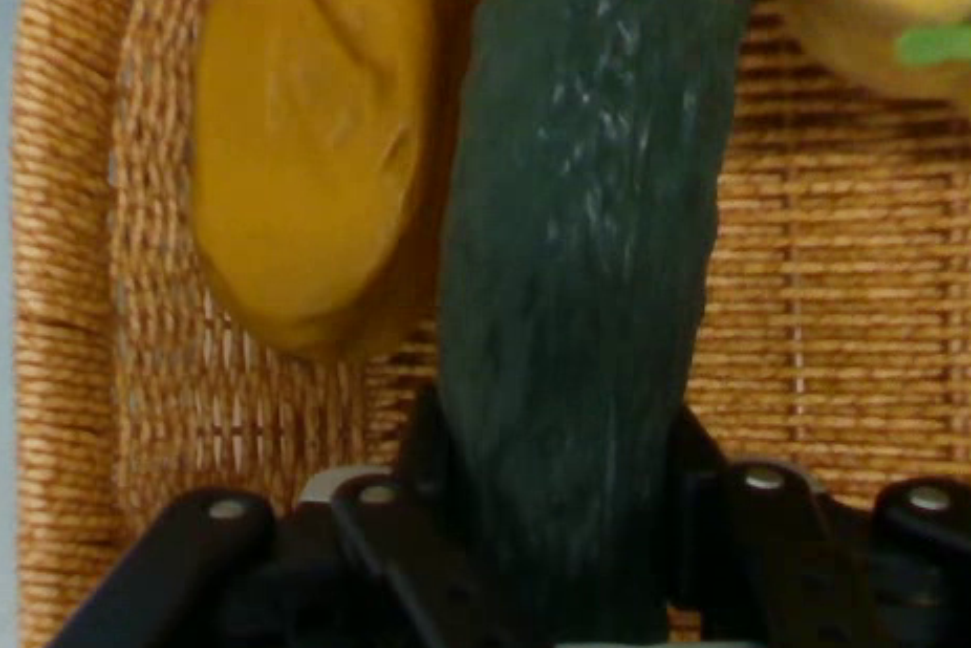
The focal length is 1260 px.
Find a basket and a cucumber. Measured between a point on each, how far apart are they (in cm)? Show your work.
Basket: pixel (850, 349), depth: about 24.5 cm
Cucumber: pixel (579, 227), depth: about 15.4 cm
Gap in the image plane: about 7.1 cm
Depth gap = 24.5 - 15.4 = 9.1 cm
Total distance = sqrt(gap in the image plane^2 + depth gap^2) = sqrt(7.1^2 + 9.1^2) = 11.5 cm
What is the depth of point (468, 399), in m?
0.163
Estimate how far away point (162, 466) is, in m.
0.261
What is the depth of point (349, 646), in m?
0.146
